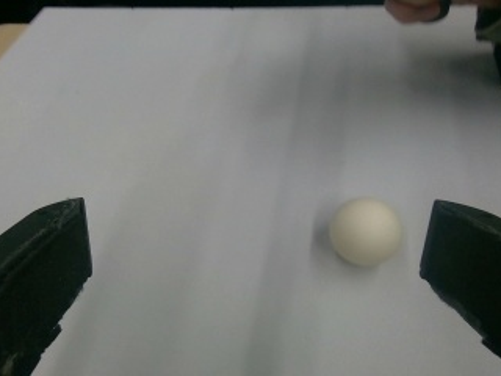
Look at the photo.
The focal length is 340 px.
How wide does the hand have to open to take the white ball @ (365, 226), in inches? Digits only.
1.5
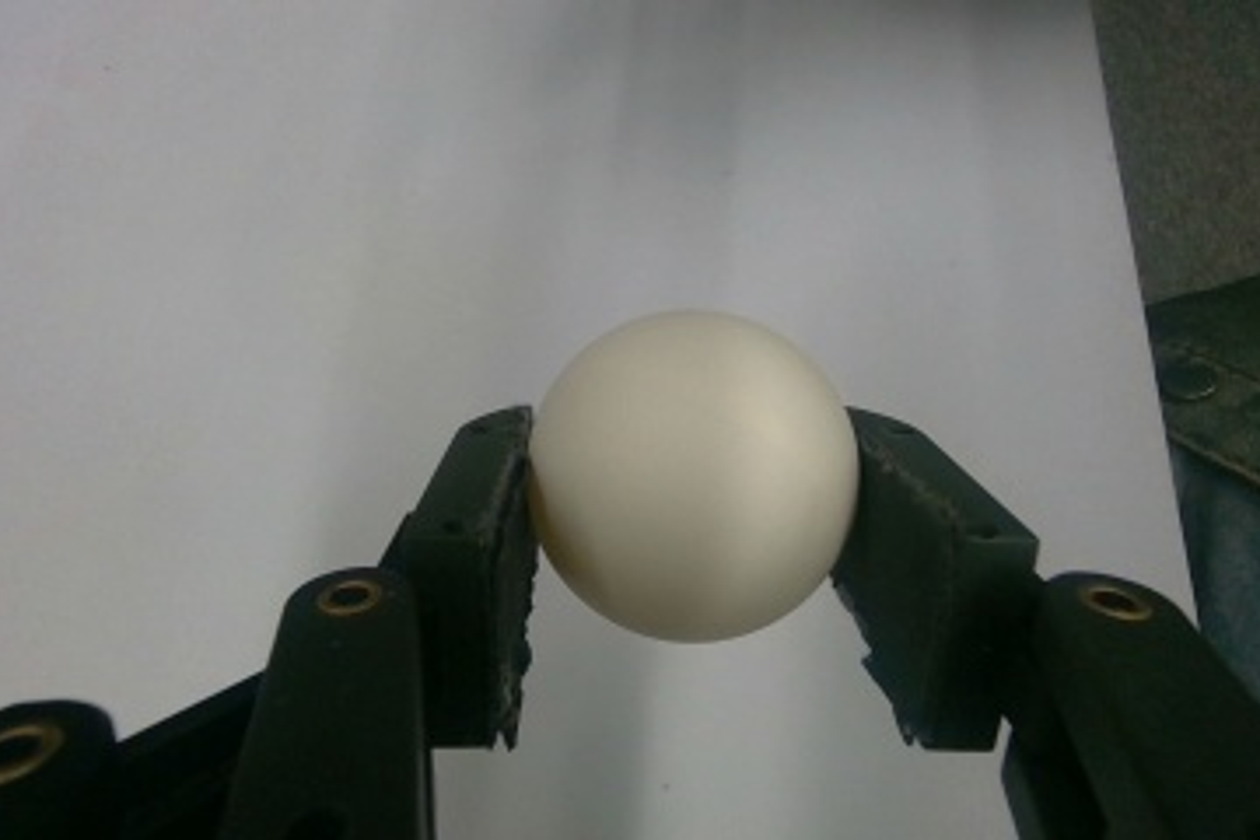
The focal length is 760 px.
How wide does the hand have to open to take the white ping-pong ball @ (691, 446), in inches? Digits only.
1.4
